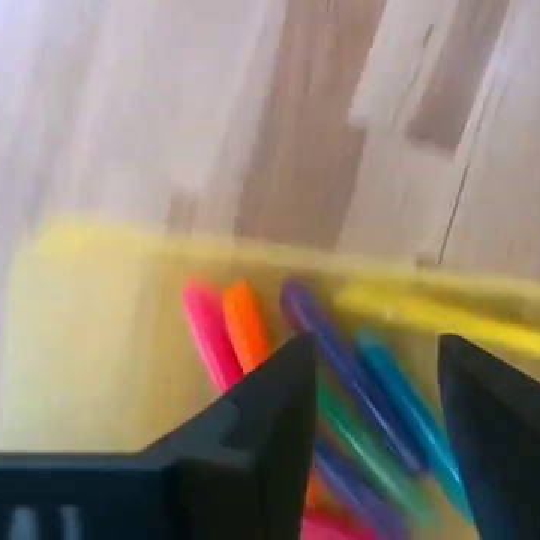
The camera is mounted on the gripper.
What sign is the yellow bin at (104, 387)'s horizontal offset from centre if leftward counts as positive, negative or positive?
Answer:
Positive.
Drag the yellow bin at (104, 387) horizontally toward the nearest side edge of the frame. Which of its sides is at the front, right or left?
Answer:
Left.
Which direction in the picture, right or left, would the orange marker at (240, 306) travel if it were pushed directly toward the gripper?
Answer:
Right.
